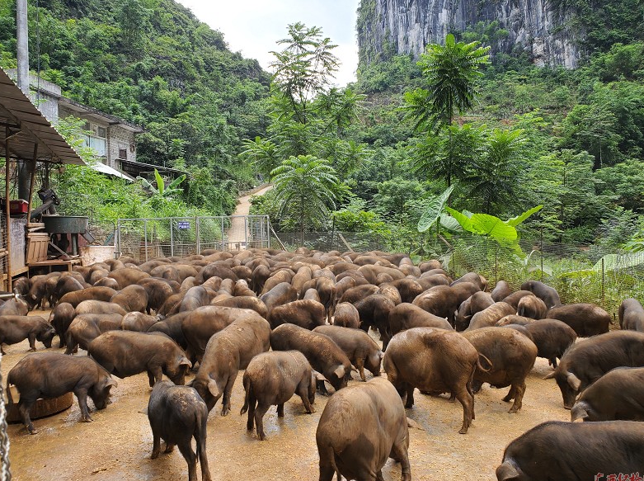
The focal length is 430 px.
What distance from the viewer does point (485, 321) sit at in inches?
261

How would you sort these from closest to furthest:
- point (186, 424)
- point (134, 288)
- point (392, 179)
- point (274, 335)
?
point (186, 424) < point (274, 335) < point (134, 288) < point (392, 179)

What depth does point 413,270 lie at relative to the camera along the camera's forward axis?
11.5 metres

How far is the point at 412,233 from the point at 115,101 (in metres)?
28.4

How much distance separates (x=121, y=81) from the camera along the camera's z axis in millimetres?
38912

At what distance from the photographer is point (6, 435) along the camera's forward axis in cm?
137

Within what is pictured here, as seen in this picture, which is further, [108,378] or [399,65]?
[399,65]

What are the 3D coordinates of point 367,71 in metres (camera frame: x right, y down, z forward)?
(7.99, -29.71, 74.60)

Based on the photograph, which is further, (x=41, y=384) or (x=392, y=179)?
(x=392, y=179)

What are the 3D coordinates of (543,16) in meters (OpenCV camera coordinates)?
(32.42, -32.65, 61.37)

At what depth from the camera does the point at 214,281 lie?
9.63 metres

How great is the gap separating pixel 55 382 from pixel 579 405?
5359 mm

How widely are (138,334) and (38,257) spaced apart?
8526 mm

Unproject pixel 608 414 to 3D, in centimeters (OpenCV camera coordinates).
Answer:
(258, 157, 382)

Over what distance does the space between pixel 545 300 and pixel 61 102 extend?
28.7 metres

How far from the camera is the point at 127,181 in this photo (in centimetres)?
2812

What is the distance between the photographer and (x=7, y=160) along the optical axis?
967 cm

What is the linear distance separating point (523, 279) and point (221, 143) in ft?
107

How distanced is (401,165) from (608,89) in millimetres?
24651

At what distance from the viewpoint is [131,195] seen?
24.4 metres

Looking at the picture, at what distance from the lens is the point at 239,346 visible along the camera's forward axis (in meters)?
5.53

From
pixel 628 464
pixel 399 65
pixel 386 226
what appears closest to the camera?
pixel 628 464

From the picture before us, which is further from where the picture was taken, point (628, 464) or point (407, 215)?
point (407, 215)
